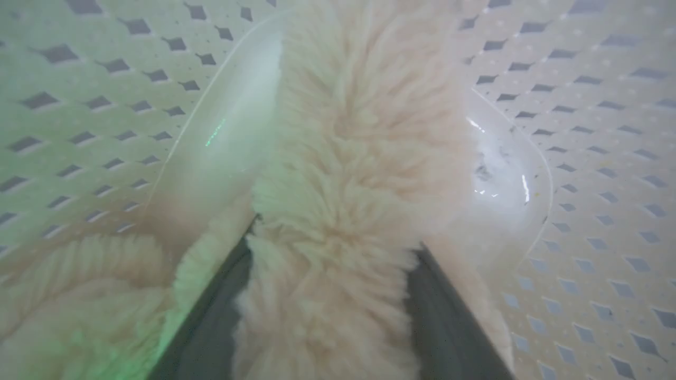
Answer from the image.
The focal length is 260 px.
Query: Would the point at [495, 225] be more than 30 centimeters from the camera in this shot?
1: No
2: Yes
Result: 1: No
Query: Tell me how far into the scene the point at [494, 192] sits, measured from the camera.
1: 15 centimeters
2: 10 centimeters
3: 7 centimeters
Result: 1: 15 centimeters
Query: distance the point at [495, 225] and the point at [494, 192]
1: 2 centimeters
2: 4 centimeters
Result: 1: 2 centimeters
